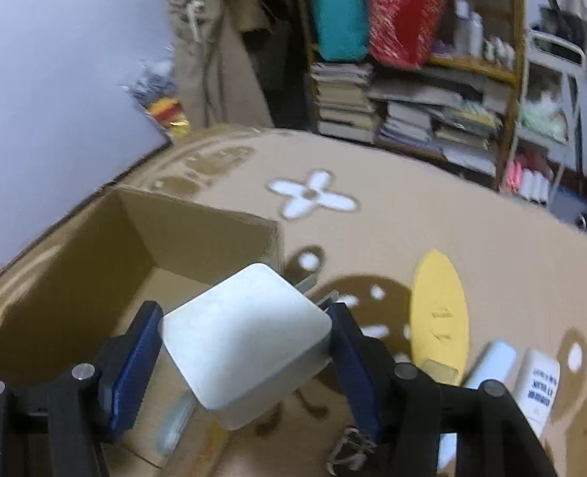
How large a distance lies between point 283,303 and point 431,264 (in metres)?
0.226

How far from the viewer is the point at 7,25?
0.546 m

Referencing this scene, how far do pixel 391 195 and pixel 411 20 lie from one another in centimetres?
61.8

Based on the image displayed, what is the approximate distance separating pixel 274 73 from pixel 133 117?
58.8 cm

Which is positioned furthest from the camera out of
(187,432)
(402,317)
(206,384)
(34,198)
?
(34,198)

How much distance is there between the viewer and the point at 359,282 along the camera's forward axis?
290mm

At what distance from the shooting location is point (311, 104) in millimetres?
1100

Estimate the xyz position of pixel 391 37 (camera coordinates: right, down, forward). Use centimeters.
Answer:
(28.6, -53.1, 72.0)

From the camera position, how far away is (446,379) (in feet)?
0.699

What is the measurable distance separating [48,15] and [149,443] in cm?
124.4

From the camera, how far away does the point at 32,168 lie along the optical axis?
84.5cm

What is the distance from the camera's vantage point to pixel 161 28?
1.022 m

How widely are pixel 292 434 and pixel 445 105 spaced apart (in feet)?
3.254

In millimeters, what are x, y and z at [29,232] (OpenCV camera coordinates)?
(-982, -12, 913)

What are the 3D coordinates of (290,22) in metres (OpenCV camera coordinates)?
(0.017, -0.793, 0.998)

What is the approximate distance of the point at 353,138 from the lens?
1.100 metres

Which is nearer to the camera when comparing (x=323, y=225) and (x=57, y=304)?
(x=57, y=304)

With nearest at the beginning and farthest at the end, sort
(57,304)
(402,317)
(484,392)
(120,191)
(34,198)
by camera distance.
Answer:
(484,392), (57,304), (120,191), (402,317), (34,198)

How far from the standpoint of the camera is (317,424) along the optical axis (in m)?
0.210

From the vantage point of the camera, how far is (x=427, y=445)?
5.5 centimetres

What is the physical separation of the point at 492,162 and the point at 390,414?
1.090 metres

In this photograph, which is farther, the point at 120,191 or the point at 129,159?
the point at 129,159

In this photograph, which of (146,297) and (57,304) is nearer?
(57,304)
